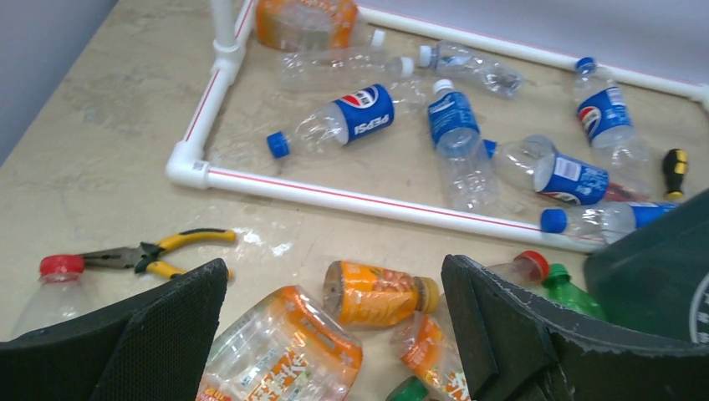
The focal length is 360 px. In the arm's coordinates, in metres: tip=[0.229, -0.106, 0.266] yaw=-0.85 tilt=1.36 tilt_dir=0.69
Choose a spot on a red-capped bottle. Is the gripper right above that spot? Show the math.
Red-capped bottle: pixel (58, 268)
Where the gripper would land: (313, 340)
Error right in the image ≈ -0.239 m
Error up in the image ≈ 0.058 m
Image right, in the arm's axes = (cos(yaw), sin(yaw)) = (cos(-0.85), sin(-0.85)) = (0.660, -0.751)
Image up, in the arm's axes = (-sin(yaw), cos(yaw)) = (0.751, 0.660)
Move = error right × image right + error up × image up = -0.239 × (0.660, -0.751) + 0.058 × (0.751, 0.660) = (-0.114, 0.218) m
Goal = tip + move = (0.229, -0.106) + (-0.114, 0.218) = (0.115, 0.112) m
Length of the move = √((-0.114)² + 0.218²) = 0.246 m
Lined up (within 0.02 m)? 0.246 ≥ 0.02, so no
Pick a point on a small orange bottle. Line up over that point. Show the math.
Small orange bottle: pixel (380, 292)
Where the gripper would land: (313, 340)
Error right in the image ≈ 0.062 m
Error up in the image ≈ 0.047 m
Image right, in the arm's axes = (cos(yaw), sin(yaw)) = (cos(-0.85), sin(-0.85)) = (0.660, -0.751)
Image up, in the arm's axes = (-sin(yaw), cos(yaw)) = (0.751, 0.660)
Move = error right × image right + error up × image up = 0.062 × (0.660, -0.751) + 0.047 × (0.751, 0.660) = (0.076, -0.016) m
Goal = tip + move = (0.229, -0.106) + (0.076, -0.016) = (0.305, -0.122) m
Length of the move = √(0.076² + (-0.016)²) = 0.078 m
Already lined up (within 0.02 m)? 0.078 ≥ 0.02, so no
